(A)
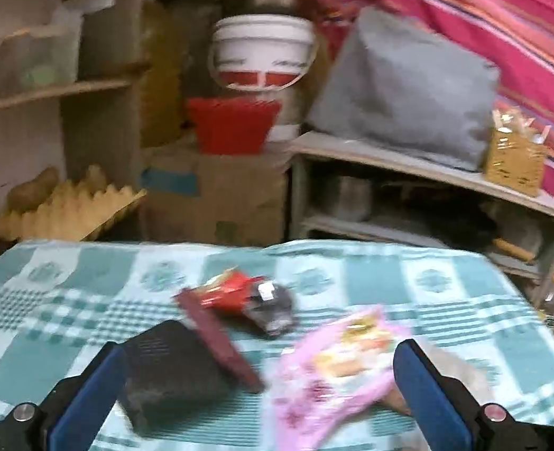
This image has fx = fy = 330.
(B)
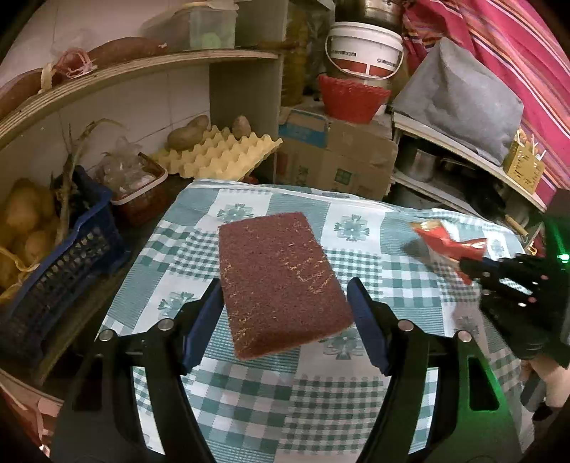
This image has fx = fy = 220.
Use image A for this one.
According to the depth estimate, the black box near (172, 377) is 0.177 metres from the camera.
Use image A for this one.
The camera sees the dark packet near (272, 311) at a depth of 0.254 metres.
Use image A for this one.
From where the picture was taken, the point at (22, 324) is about 0.241 metres away.
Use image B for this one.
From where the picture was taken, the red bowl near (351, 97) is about 0.536 metres away.
